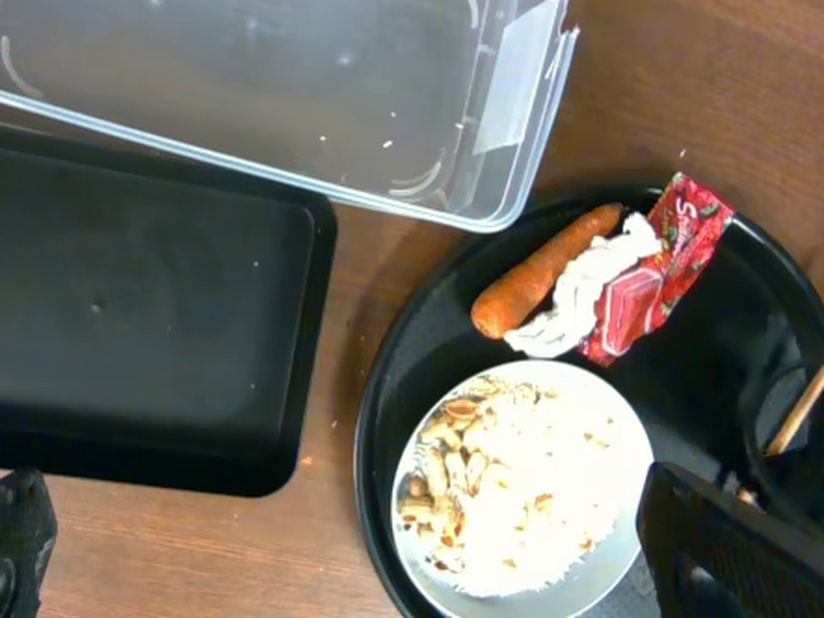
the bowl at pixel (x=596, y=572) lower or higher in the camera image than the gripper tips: Lower.
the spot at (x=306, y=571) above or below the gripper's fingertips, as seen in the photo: Below.
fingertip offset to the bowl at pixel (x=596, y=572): 173mm right, 297mm down, 221mm forward.
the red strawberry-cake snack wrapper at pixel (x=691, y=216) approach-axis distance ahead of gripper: 312mm.
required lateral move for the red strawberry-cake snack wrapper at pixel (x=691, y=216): Right.
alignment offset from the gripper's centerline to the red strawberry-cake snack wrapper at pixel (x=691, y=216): 228mm right, 65mm down.
